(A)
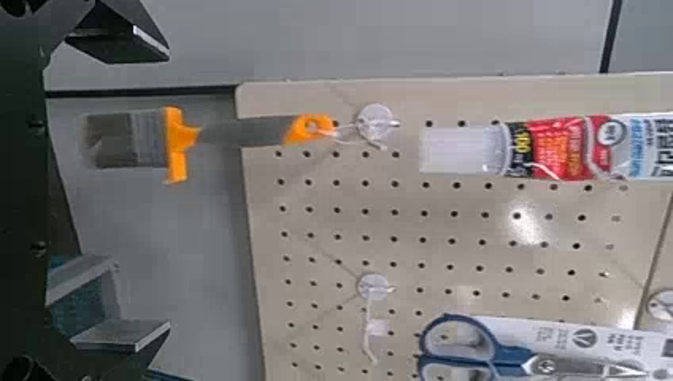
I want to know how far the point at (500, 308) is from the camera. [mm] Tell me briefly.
The depth of the point at (500, 308) is 359 millimeters.
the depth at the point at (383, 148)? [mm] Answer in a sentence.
The camera sees the point at (383, 148) at a depth of 327 millimeters.
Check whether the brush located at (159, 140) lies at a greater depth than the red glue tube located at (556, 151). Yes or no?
Yes.
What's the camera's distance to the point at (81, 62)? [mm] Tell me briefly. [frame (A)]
The point at (81, 62) sits 376 millimeters from the camera.
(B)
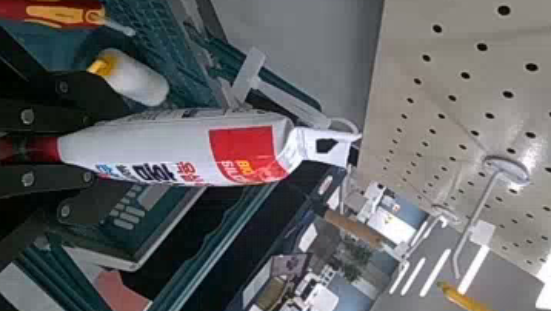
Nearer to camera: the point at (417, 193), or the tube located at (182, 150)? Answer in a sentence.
Comparing how far the point at (417, 193) and the tube located at (182, 150) are from the camera, the nearer is the tube located at (182, 150).
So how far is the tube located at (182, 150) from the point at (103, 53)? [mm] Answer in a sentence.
The straight-line distance between the tube located at (182, 150) and the point at (103, 53) is 324 millimeters.
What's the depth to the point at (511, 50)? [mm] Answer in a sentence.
The estimated depth of the point at (511, 50) from the camera is 190 millimeters.
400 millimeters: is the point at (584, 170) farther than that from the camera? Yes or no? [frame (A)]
No.
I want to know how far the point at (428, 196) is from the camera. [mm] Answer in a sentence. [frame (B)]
In camera coordinates, the point at (428, 196) has a depth of 434 millimeters.
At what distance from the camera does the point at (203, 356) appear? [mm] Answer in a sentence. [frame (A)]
The point at (203, 356) lies at roughly 479 millimeters from the camera.
